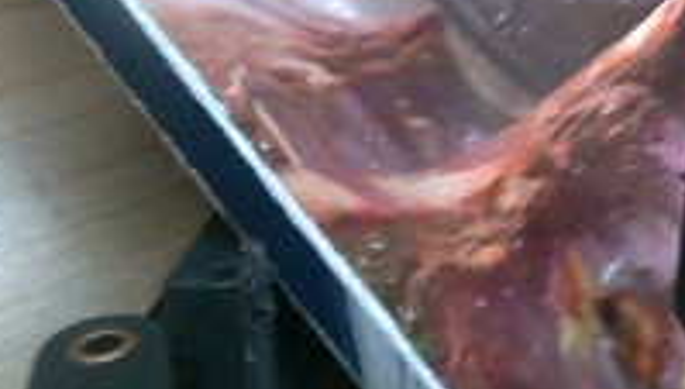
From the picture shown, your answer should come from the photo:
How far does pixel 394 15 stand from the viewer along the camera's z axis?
0.363 feet

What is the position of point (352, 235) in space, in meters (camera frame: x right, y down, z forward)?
(0.001, 0.005, 0.089)

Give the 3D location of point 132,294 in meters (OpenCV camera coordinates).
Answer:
(-0.028, 0.014, 0.107)

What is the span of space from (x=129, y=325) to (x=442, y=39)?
0.067m

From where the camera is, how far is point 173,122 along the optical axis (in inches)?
3.01

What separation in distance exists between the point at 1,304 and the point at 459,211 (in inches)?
2.37

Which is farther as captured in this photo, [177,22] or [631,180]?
[631,180]

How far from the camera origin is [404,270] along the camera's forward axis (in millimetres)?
91

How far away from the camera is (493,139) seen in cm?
10.7

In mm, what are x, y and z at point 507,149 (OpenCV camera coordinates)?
(24, -7, 107)

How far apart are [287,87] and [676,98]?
0.078 metres

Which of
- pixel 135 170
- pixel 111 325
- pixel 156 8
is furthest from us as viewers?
pixel 135 170

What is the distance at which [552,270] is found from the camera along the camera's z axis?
101 millimetres

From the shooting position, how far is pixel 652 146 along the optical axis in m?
0.123

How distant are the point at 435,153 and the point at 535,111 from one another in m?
0.024

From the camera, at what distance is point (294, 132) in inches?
3.64

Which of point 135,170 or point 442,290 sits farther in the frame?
point 135,170

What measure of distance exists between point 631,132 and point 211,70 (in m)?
0.071

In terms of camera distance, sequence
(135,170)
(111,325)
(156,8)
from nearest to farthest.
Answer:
(111,325)
(156,8)
(135,170)

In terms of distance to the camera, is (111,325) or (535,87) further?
(535,87)

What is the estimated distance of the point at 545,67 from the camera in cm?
12.1

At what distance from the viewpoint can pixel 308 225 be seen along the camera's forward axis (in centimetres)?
7.4
